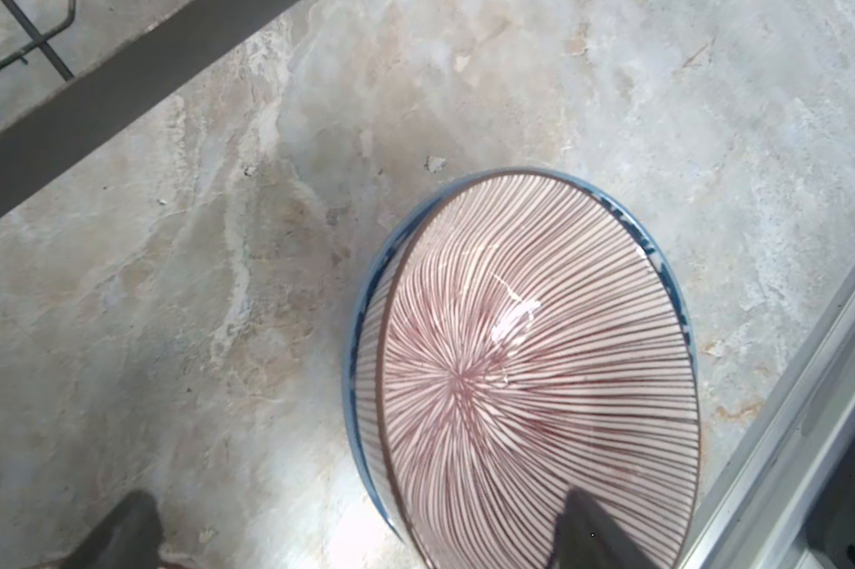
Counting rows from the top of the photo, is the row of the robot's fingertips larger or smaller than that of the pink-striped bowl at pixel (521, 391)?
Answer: larger
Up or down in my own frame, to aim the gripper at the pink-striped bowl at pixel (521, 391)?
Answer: down
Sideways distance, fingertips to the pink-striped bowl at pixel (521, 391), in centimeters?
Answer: right 6.0 centimeters
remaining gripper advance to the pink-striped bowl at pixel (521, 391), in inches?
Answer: approx. 3.3 inches
